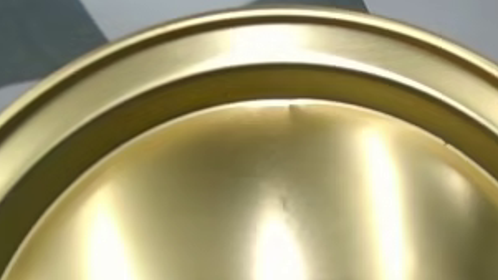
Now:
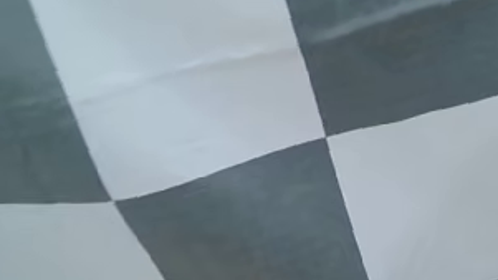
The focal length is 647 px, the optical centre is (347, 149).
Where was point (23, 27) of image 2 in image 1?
out of view
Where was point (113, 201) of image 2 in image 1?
hidden
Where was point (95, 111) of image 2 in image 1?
out of view
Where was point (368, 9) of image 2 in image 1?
out of view
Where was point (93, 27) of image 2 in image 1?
out of view
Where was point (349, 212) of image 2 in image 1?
hidden
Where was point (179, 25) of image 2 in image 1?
out of view
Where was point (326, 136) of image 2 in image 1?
out of view
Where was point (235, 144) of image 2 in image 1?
out of view
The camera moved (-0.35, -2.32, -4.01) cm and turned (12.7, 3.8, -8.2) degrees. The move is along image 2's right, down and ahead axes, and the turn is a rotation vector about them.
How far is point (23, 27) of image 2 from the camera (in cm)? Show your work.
Same point in image 1: out of view, so can't triangulate
Estimated depth ≈ 40.4 cm
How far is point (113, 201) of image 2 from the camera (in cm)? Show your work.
Same point in image 1: hidden, so can't triangulate
Estimated depth ≈ 46.1 cm
